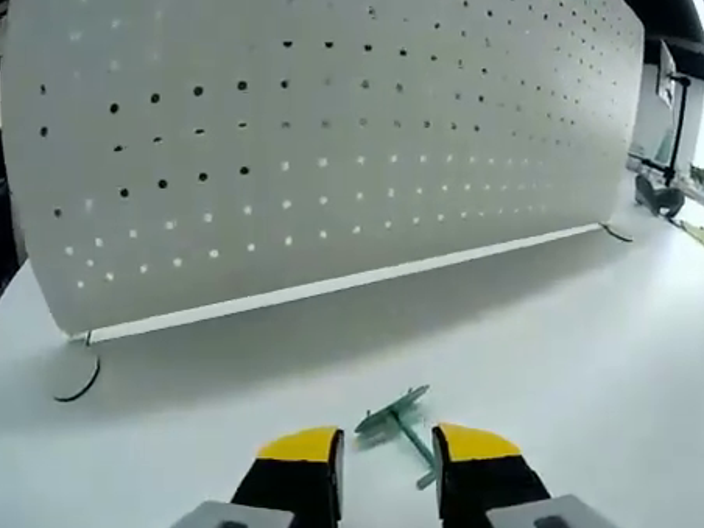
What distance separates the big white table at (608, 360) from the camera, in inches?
7.2 in from the camera.
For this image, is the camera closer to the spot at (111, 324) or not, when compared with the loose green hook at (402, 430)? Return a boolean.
false
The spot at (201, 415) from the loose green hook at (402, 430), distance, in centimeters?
About 10.8 cm apart.
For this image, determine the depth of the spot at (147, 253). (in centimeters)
The camera is 18.3 cm from the spot at (147, 253).
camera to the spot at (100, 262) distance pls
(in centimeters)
Close to 16.9 cm.
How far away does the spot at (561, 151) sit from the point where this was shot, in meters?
Around 0.297 m.
